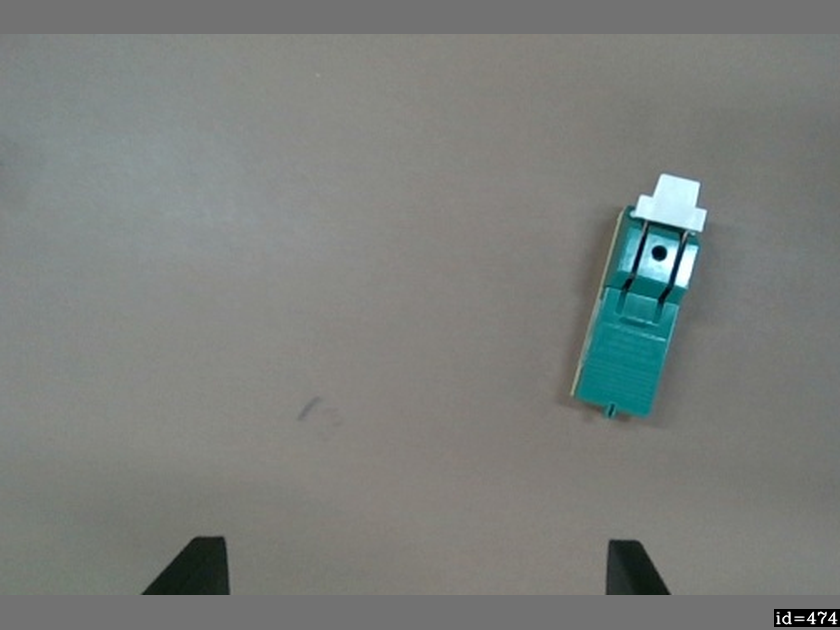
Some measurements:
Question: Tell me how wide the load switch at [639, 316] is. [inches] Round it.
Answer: approx. 2 inches

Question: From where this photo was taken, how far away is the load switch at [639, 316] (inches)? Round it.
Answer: approx. 15 inches

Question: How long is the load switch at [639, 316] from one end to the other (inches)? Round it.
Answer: approx. 5 inches

